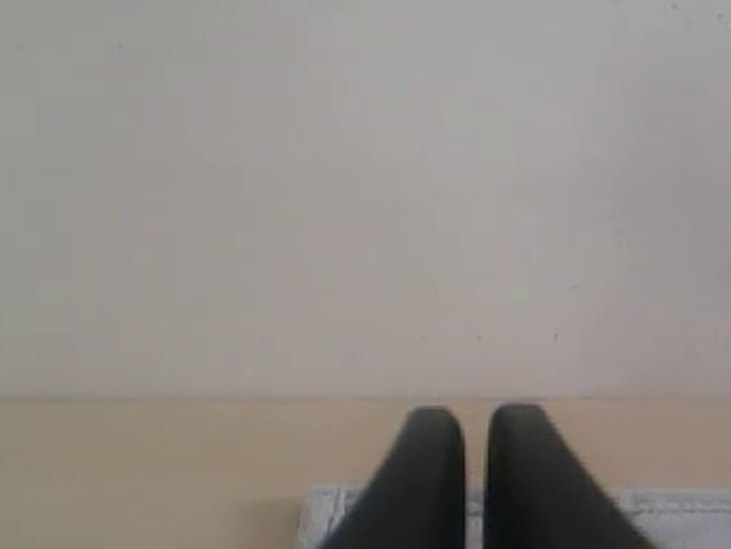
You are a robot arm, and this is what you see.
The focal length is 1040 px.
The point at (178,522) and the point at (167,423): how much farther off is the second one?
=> Roughly 11.2 cm farther from the camera.
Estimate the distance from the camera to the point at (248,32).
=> Roughly 62.8 cm.
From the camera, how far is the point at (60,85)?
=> 64.1 cm.
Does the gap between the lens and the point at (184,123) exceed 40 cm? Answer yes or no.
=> Yes
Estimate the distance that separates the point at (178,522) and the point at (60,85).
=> Estimated: 26.6 cm.
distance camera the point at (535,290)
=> Close to 68.6 cm.
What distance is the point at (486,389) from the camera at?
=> The camera is 71.2 cm from the point at (486,389).
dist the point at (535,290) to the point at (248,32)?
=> That's roughly 24.6 cm.
